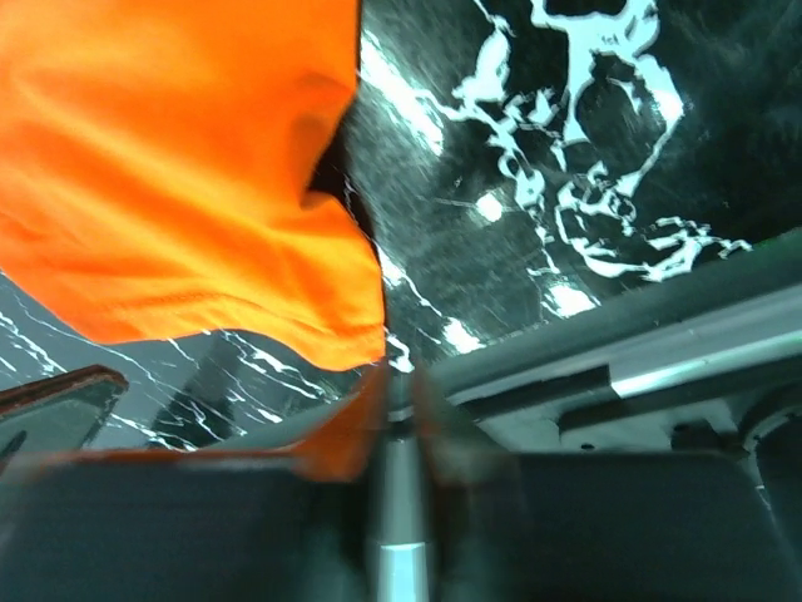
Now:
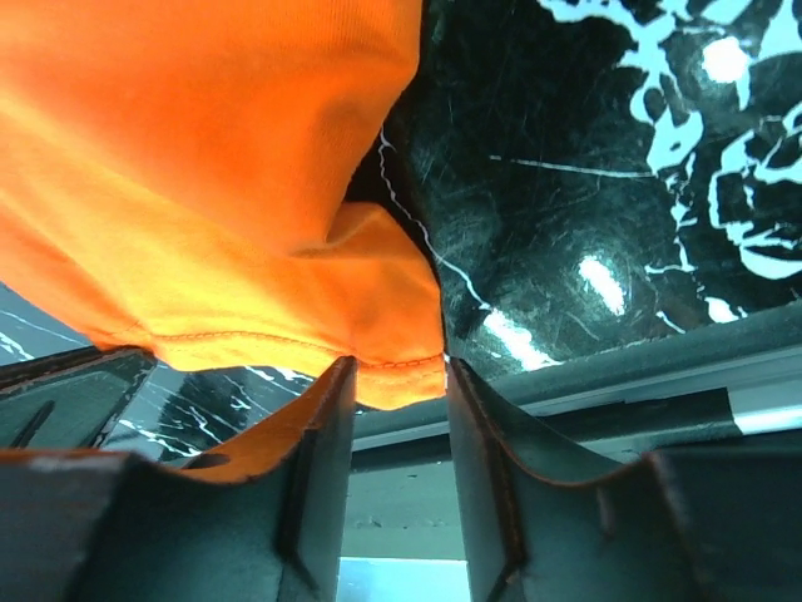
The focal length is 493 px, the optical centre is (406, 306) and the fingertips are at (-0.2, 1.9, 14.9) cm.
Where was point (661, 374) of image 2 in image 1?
[564, 356]
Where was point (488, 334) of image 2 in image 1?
[429, 324]
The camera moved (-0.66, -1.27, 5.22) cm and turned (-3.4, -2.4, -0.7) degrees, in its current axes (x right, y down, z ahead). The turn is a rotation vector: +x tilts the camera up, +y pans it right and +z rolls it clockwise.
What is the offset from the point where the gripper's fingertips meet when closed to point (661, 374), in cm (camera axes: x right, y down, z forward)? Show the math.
In image 1: (564, 356)
Lens distortion: small
Without the rotation = (564, 356) rotated by (3.4, 2.4, 0.7) degrees = (586, 329)
Shift in x = 586 - 661 = -75 px
Pixels from centre = 586 - 406 = 180 px
Depth = (focal length * move right - pixels from centre * move ahead) / shift = (493 * (-0.66) - 180 * 5.22) / (-75) = (-325.38 - 939.6) / (-75) = -1264.98 / (-75) = 16.9 cm
Right of the camera = (x - centre x) * depth / focal length = (661 - 406) * 16.9 / 493 = 8.7 cm
Down from the camera = (y - centre y) * depth / focal length = (374 - 306) * 16.9 / 493 = 2.3 cm
From the fingertips = (right, down, depth) - fingertips = (8.7, 2.3, 16.9) - (-0.2, 1.9, 14.9) = (8.9, 0.4, 2.0) cm
Between the fingers? no
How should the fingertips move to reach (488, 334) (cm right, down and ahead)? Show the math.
In image 1: (429, 324)
Lens distortion: small
Without the rotation = (429, 324) rotated by (3.4, 2.4, 0.7) degrees = (450, 295)
Shift in y = 295 - 334 = -39 px
Pixels from centre = 295 - 306 = -11 px
Depth = (focal length * move down - pixels from centre * move ahead) / shift = (493 * (-1.27) - (-11) * 5.22) / (-39) = (-626.11 - (-57.42)) / (-39) = -568.69 / (-39) = 14.6 cm
Right of the camera = (x - centre x) * depth / focal length = (488 - 406) * 14.6 / 493 = 2.4 cm
Down from the camera = (y - centre y) * depth / focal length = (334 - 306) * 14.6 / 493 = 0.8 cm
From the fingertips = (right, down, depth) - fingertips = (2.4, 0.8, 14.6) - (-0.2, 1.9, 14.9) = (2.6, -1.1, -0.3) cm
Between the fingers? maybe
